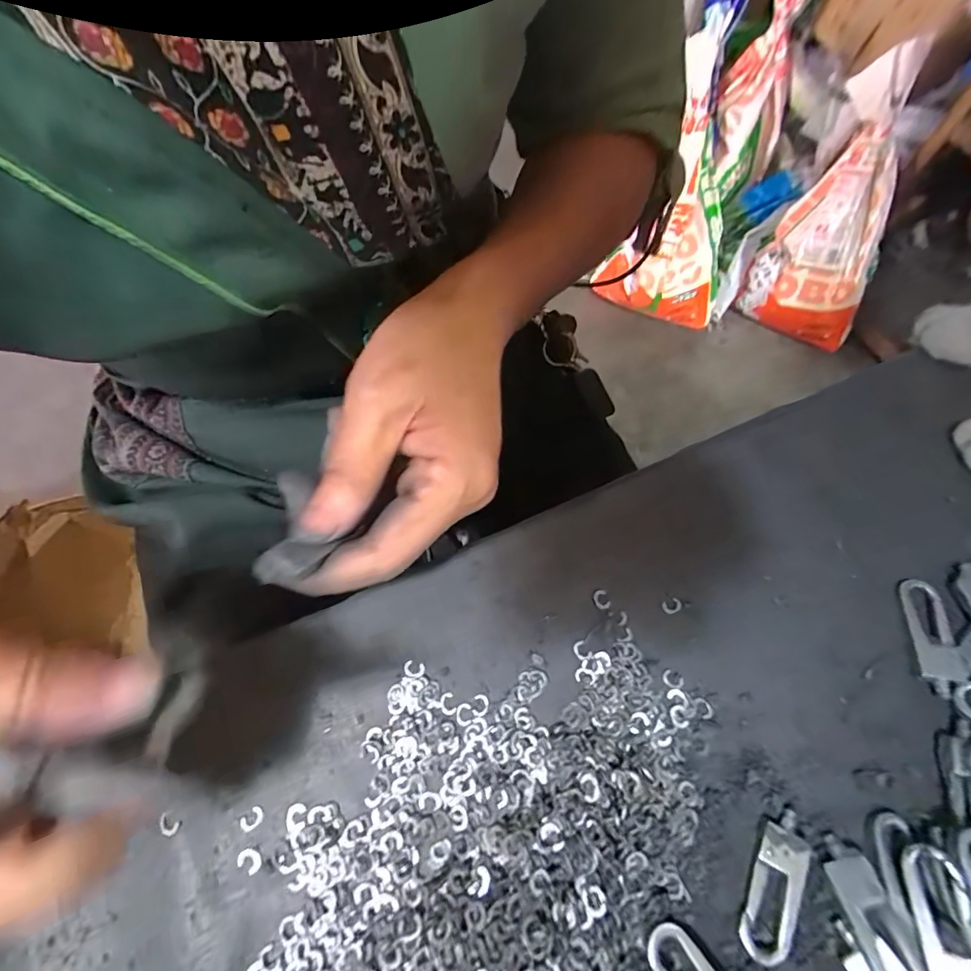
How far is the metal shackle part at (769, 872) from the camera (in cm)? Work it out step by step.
Edges: (795, 813), (757, 963)
Physical size ≈ 5.1 cm
Size in the image = sqrt((795 - 757)^2 + (963 - 813)^2) = 155 px
Focal length ≈ 470 px
Distance = focal length * physical size / size in the image = 470 * 5.1 / 155 = 15.5 cm
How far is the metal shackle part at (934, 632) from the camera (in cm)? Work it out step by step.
Edges: (912, 579), (947, 700)
Physical size ≈ 4.9 cm
Size in the image = sqrt((947 - 912)^2 + (700 - 579)^2) = 126 px
Distance = focal length * physical size / size in the image = 470 * 4.9 / 126 = 18.3 cm
